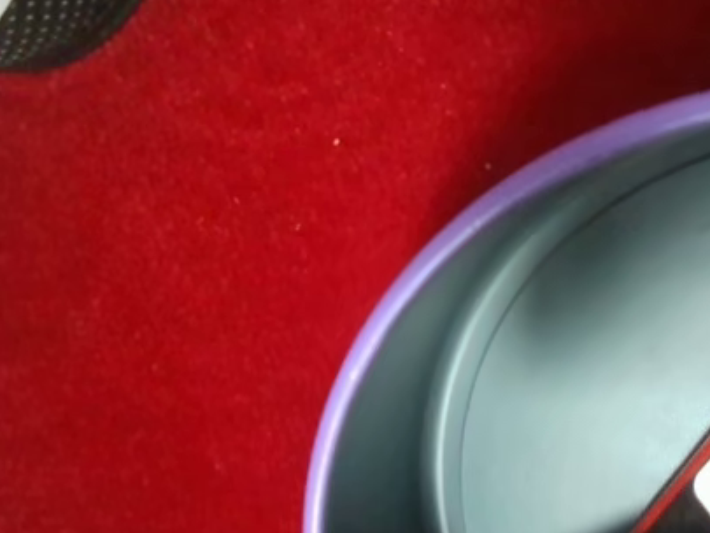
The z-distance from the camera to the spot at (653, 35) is 5.4 in.
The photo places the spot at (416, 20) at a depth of 6.0 in.
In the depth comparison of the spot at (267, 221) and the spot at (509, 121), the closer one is the spot at (509, 121).
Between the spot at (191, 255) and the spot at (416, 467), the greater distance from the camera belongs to the spot at (191, 255).
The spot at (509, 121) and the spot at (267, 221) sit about 1.8 in from each other.
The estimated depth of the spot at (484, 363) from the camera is 6.1 in.
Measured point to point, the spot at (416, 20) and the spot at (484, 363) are 2.0 in apart.
